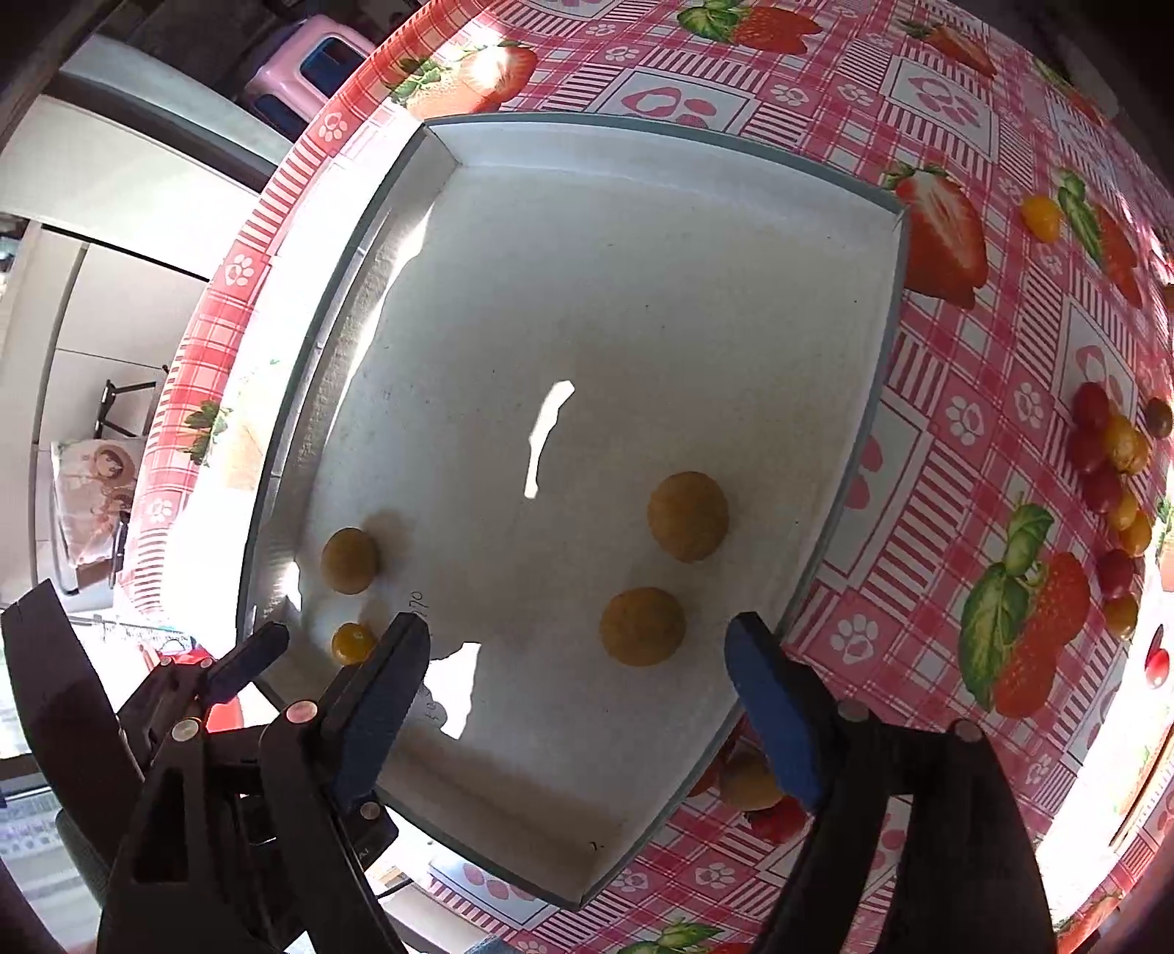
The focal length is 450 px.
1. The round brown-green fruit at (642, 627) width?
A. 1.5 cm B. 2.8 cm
B
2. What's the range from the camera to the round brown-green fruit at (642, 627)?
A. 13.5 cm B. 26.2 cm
A
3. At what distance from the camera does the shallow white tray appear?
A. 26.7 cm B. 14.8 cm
B
